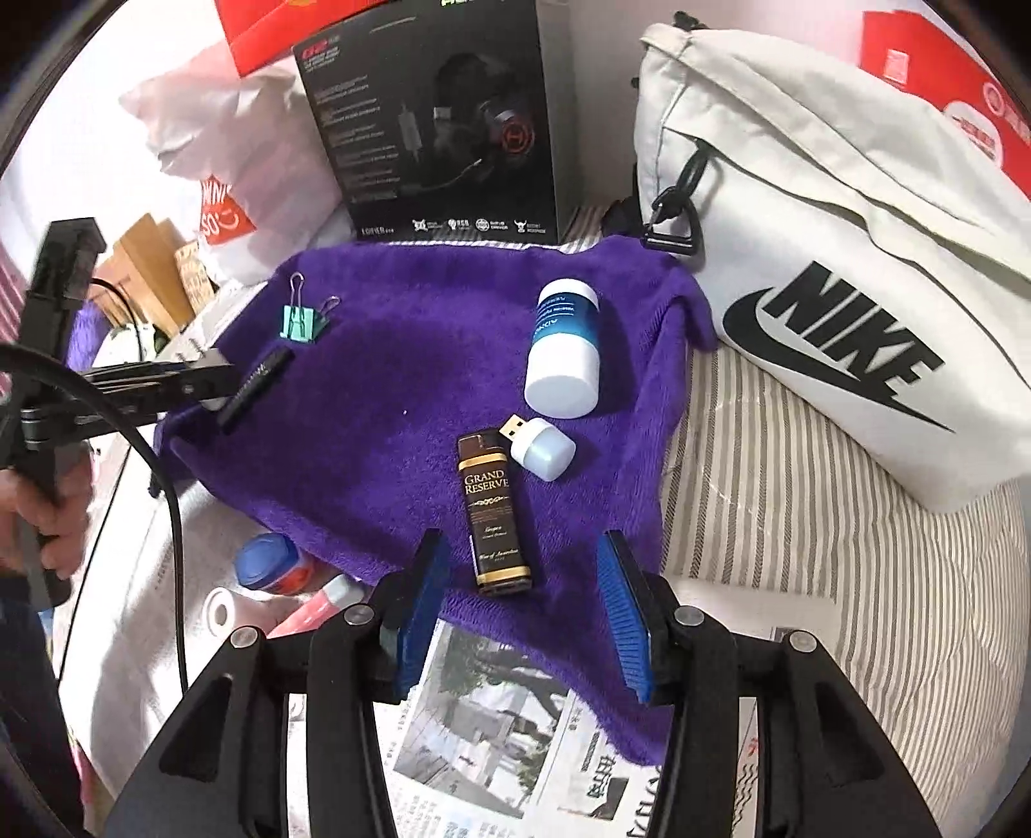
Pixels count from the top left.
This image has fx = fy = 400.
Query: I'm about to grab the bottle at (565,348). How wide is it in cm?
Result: Edge to edge, the bottle at (565,348) spans 3.4 cm.
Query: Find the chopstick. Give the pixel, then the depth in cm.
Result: I don't see a chopstick.
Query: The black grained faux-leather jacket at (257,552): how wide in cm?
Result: I don't see any black grained faux-leather jacket in this image.
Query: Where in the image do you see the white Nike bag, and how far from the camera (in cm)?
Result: (836,289), 12.9 cm
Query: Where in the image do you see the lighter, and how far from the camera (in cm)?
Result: (493,509), 17.2 cm
